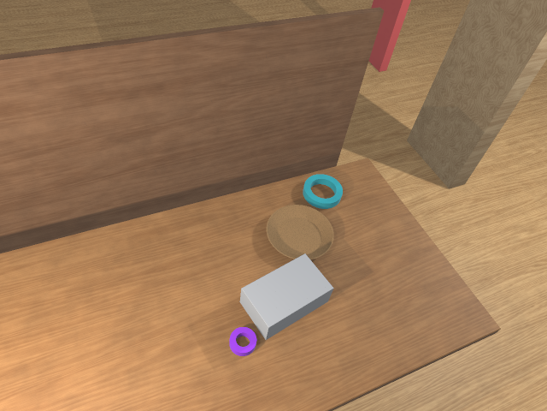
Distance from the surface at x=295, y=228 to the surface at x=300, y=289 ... 23.3 cm
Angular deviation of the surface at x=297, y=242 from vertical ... 90°
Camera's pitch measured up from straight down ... 40°
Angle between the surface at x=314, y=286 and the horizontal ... 0°
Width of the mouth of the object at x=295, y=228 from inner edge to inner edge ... 17.5 cm
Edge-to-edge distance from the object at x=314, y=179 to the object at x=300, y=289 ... 21.0 cm
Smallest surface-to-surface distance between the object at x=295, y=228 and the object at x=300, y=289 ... 0.9 cm
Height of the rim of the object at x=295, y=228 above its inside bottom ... 2.1 cm
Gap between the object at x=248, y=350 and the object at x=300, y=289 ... 1.7 cm
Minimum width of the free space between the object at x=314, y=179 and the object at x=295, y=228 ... 2.7 cm
